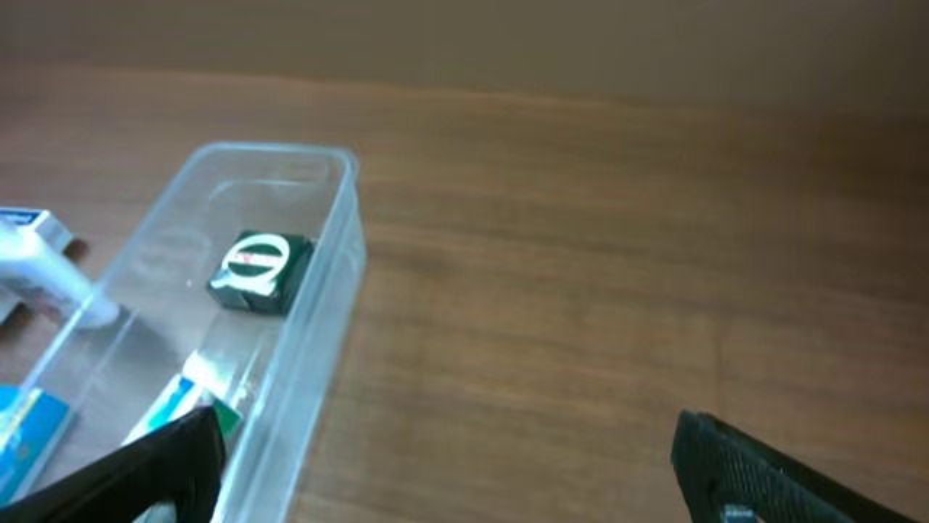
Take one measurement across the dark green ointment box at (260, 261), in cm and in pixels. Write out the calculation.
Physical size ≈ 6.7 cm
Edge pixels: (252, 311), (266, 233)
Apparent size = √((266 − 252)² + (311 − 233)²) = 79 px
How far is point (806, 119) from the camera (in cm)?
51.7
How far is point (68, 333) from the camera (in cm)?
26.3
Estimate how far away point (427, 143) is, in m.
0.516
